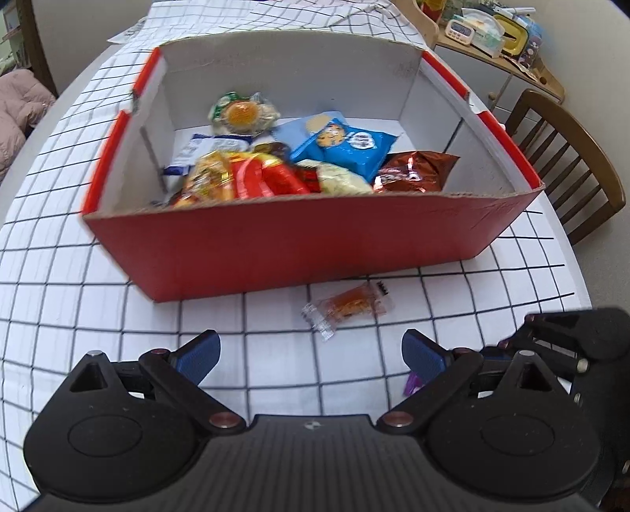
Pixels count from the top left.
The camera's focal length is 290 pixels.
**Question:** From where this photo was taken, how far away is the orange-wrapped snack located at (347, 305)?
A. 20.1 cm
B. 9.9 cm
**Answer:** A. 20.1 cm

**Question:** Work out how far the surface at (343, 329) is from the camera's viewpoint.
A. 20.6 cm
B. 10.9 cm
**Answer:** A. 20.6 cm

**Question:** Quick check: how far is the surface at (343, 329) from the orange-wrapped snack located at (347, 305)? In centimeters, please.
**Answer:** 1.9 cm

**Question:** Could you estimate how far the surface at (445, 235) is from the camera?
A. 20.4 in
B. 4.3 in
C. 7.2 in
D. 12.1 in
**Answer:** C. 7.2 in

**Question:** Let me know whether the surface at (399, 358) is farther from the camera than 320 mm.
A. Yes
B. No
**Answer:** B. No

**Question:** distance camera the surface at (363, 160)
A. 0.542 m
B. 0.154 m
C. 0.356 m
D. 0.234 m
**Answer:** D. 0.234 m

